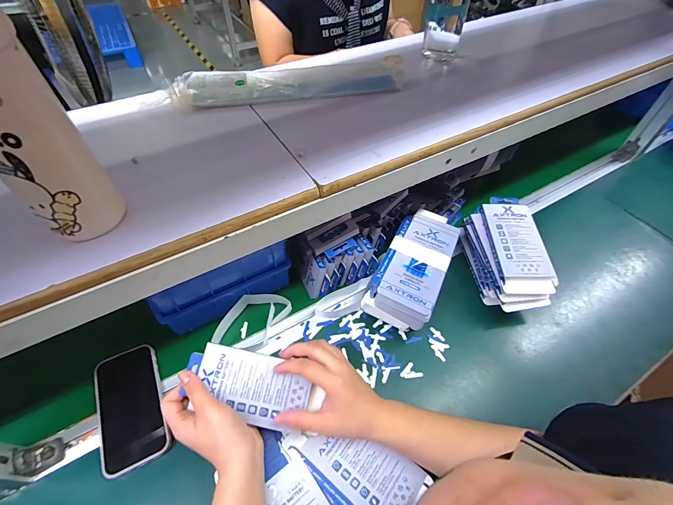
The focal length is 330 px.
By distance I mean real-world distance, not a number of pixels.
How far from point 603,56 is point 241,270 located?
103.1 cm

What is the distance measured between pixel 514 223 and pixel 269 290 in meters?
0.400

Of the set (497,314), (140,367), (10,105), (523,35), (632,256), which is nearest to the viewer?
(10,105)

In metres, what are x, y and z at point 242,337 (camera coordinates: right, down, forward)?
(-0.141, 0.127, 0.498)

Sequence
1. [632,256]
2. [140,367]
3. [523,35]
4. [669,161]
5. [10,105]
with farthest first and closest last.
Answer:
[523,35] → [669,161] → [632,256] → [140,367] → [10,105]

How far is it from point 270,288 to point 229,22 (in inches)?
99.89

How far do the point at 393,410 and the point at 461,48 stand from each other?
1000 millimetres

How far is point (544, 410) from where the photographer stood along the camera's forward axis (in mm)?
439

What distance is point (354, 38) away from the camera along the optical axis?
920 mm

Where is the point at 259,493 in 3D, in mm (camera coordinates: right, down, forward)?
(-80, 250, 345)

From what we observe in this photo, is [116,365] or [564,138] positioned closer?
[116,365]

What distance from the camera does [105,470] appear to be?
0.383 metres

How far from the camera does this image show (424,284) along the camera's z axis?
46.9 cm

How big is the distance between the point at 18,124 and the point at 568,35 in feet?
3.509

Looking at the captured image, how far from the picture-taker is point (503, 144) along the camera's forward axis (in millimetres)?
486

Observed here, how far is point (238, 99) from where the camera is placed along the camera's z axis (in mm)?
460

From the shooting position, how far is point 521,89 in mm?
943

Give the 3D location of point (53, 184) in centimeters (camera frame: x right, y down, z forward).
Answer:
(-21.8, -5.3, 25.6)

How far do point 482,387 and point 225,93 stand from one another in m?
0.540

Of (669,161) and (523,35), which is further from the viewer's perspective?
(523,35)

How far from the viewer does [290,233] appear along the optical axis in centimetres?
47.1

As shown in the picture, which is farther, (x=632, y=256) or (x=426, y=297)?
(x=632, y=256)

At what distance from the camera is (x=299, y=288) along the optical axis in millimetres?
553
